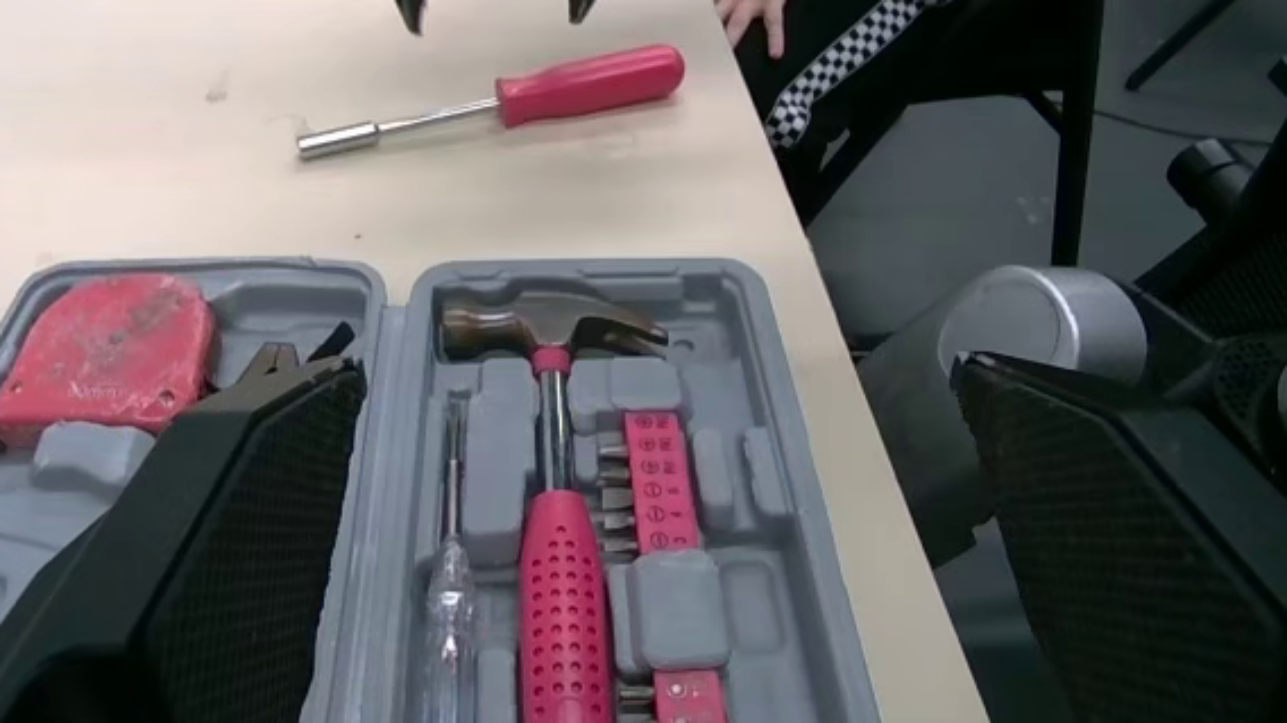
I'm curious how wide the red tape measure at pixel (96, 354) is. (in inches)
2.3 inches
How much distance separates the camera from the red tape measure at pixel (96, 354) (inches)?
10.7 inches
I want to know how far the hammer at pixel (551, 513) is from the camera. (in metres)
0.239 metres
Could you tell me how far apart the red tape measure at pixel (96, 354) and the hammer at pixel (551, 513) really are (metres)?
0.148 metres
